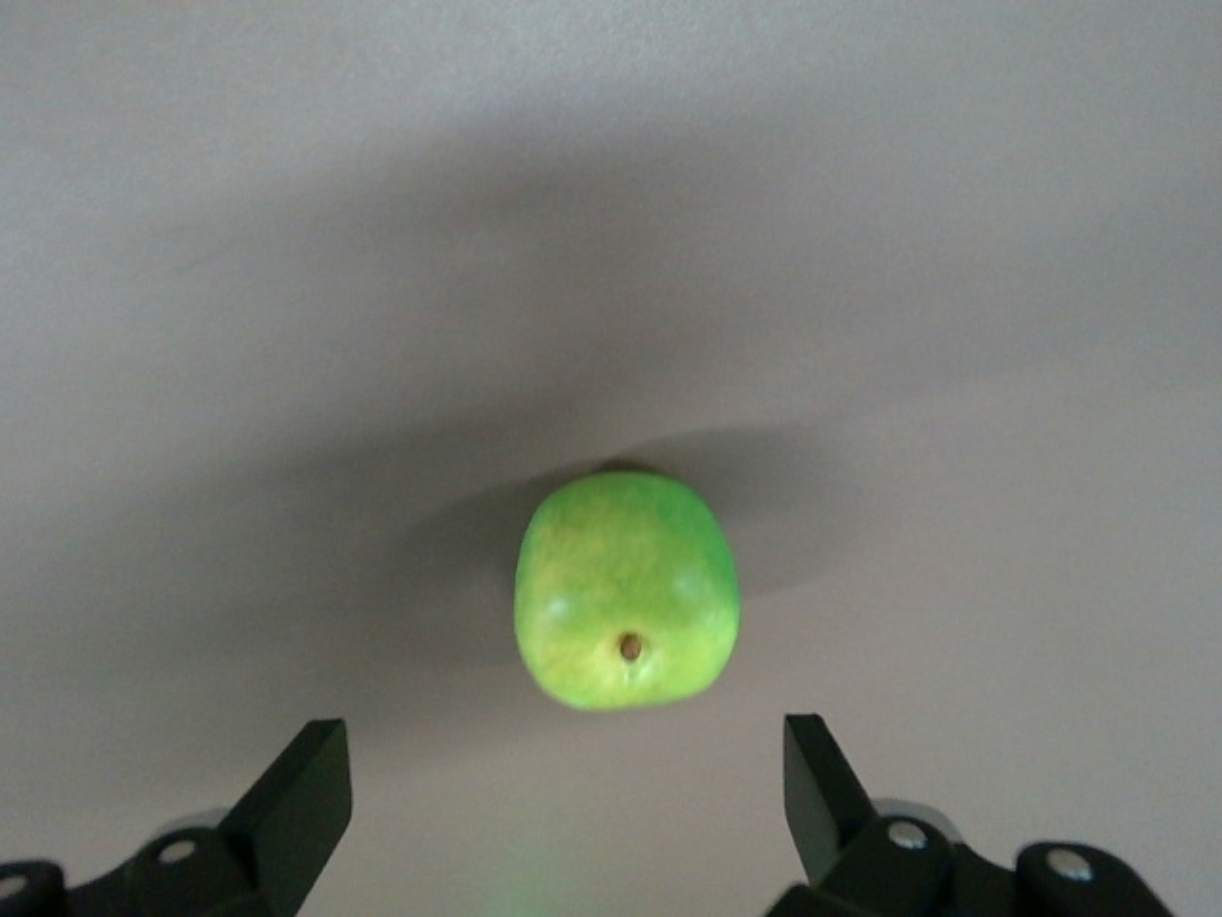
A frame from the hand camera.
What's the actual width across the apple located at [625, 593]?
7.5 centimetres
